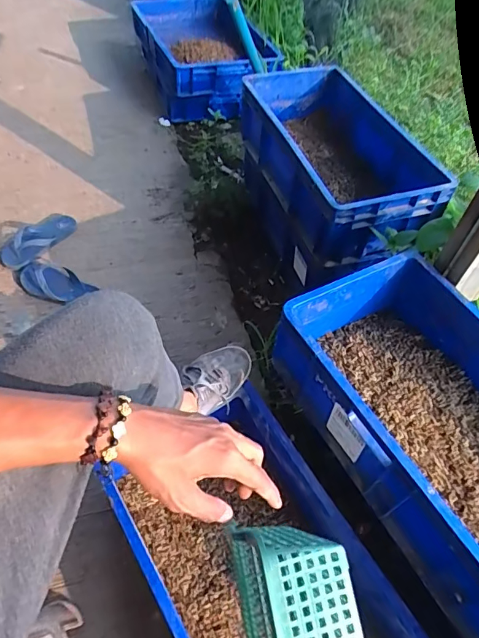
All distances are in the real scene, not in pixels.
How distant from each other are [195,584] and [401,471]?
43.6 centimetres

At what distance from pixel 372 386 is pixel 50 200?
1169mm

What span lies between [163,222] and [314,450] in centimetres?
87.8

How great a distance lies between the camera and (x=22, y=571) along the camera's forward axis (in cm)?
34.7

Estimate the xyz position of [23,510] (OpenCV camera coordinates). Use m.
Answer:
(-0.170, 0.151, 0.354)

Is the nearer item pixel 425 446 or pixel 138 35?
pixel 425 446

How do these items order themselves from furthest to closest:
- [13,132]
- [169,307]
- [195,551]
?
1. [13,132]
2. [169,307]
3. [195,551]

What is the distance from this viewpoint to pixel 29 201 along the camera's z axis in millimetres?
1471

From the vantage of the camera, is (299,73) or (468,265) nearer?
(468,265)

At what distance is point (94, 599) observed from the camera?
0.845 metres

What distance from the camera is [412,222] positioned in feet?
3.685

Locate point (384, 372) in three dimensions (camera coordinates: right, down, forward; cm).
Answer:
(29.0, 10.7, 89.9)

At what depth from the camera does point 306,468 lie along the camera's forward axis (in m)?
0.816

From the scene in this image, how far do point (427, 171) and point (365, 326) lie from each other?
488mm

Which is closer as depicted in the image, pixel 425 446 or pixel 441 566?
pixel 441 566

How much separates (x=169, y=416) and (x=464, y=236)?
71.6 cm

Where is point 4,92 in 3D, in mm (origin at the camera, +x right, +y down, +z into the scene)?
(-1029, -991, 1972)

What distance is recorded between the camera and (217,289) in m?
1.346

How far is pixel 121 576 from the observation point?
2.831 feet

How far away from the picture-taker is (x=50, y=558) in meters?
0.371

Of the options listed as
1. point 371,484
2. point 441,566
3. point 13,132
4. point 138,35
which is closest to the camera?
point 441,566

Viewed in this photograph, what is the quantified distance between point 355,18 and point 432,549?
2.463 meters

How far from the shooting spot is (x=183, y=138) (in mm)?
1804
